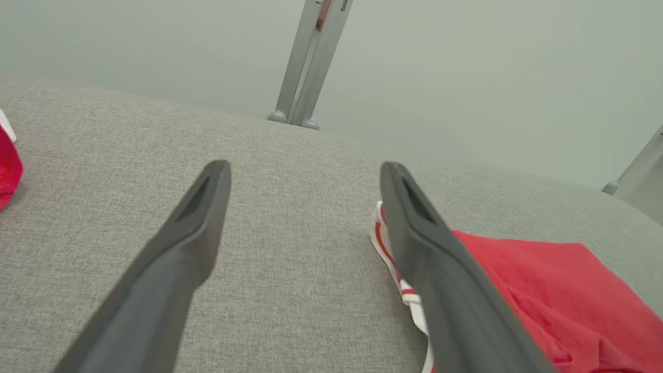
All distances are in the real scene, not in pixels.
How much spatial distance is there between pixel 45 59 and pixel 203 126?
0.475m

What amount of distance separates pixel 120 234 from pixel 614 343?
32.2 cm

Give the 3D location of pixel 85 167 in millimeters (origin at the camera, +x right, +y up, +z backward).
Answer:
(-185, 14, -262)

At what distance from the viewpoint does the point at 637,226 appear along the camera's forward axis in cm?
56.6

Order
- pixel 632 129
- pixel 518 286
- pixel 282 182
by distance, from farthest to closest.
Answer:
pixel 632 129
pixel 282 182
pixel 518 286

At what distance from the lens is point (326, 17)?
0.670 meters

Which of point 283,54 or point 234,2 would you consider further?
point 283,54

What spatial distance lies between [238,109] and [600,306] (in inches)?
25.67

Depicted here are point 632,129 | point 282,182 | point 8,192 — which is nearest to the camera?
point 8,192

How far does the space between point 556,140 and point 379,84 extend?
0.514 m

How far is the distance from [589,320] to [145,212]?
302 millimetres

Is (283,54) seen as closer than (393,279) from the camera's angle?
No

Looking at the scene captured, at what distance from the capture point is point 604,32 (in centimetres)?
81.8

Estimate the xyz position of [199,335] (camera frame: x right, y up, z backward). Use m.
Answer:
(-0.071, -0.079, -0.199)

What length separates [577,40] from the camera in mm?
816

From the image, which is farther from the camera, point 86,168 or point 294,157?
point 294,157

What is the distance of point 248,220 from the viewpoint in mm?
276

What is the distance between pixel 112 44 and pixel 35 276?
0.572 meters

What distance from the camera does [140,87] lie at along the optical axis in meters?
0.671

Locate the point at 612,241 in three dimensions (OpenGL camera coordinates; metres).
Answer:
(0.334, -0.065, -0.475)

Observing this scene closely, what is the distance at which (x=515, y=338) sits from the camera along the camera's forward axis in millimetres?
65

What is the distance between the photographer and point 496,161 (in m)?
0.984

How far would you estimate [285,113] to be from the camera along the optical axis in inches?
30.63
